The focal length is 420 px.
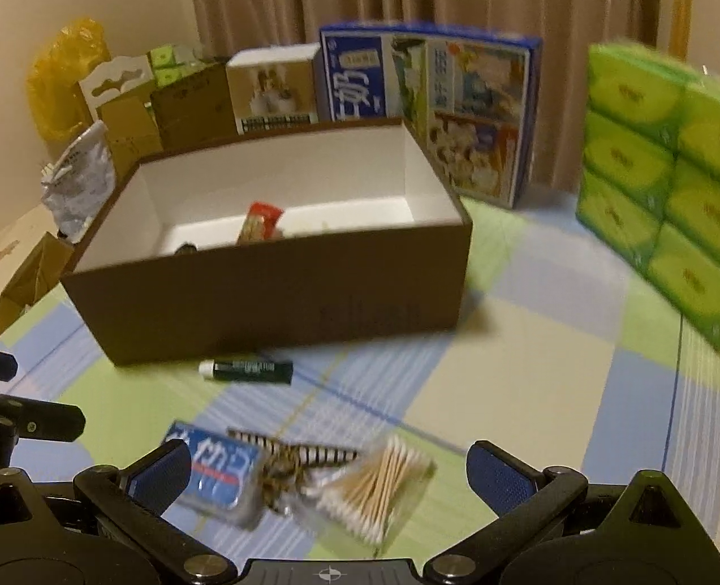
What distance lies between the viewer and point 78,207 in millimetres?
1044

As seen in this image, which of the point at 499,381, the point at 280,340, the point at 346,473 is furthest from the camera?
the point at 280,340

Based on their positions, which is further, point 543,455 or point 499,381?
point 499,381

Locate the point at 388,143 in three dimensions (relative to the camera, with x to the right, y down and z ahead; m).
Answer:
(0.038, -0.186, 0.506)

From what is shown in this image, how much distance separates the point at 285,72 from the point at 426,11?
0.972m

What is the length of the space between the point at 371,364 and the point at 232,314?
0.126 metres

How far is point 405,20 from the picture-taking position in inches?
47.86

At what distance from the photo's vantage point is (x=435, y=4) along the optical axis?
1.154 meters

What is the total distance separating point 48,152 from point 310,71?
146.9 cm

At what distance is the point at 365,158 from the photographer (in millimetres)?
515

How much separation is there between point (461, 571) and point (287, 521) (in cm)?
24.3

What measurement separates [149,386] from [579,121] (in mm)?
1390

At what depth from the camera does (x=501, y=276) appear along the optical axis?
43.9cm

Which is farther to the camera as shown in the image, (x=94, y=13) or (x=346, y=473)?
(x=94, y=13)

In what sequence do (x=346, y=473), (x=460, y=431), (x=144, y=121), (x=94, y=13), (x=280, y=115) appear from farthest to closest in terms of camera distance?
(x=94, y=13)
(x=144, y=121)
(x=280, y=115)
(x=460, y=431)
(x=346, y=473)

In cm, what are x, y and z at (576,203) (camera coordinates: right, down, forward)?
(31.6, -13.6, 55.3)

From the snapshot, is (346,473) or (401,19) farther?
(401,19)

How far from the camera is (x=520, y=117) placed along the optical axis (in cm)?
44.7

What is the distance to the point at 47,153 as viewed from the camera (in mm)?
1330

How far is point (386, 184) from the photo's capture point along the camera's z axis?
0.544 meters

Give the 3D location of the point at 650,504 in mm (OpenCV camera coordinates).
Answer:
(65, 43, 68)

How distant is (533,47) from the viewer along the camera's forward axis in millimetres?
382

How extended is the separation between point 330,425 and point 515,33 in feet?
4.465
